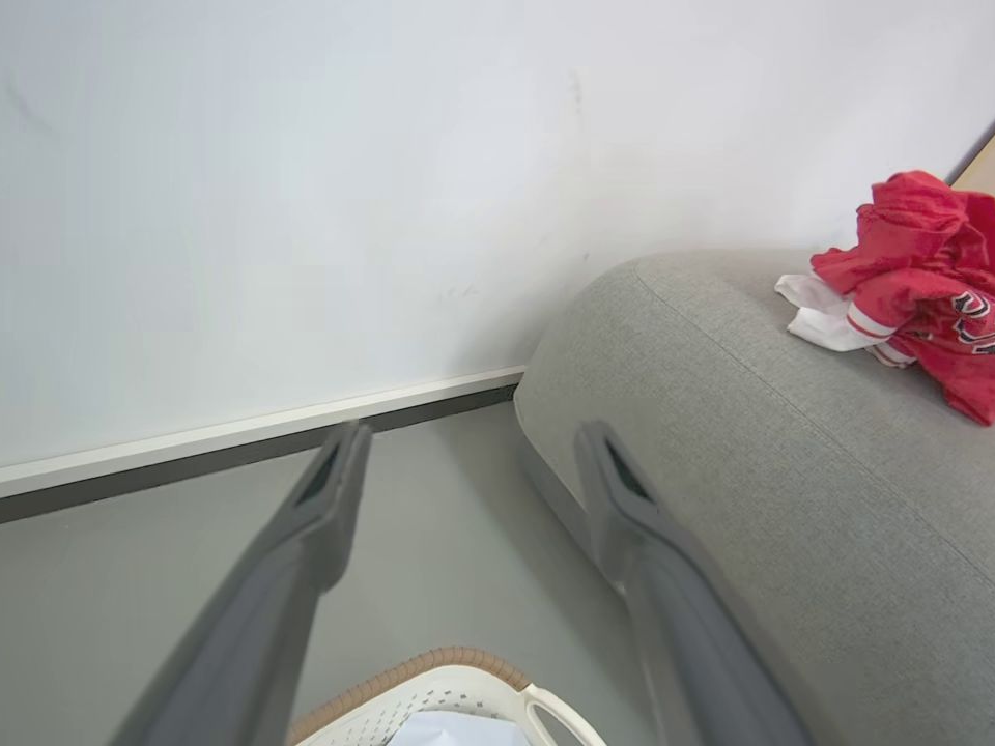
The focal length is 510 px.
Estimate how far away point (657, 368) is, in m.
0.461
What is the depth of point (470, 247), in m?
0.549
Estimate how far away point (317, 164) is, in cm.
39.8
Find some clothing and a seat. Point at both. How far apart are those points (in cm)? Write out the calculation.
Clothing: at (924, 281), depth ~ 36.7 cm
Seat: at (830, 497), depth ~ 36.7 cm
Offset in the image plane ~ 17.9 cm
Depth offset = 36.7 - 36.7 = 0.0 cm
Total distance = sqrt(offset in the image plane**2 + depth offset**2) = sqrt(17.9**2 + 0.0**2) = 17.9 cm
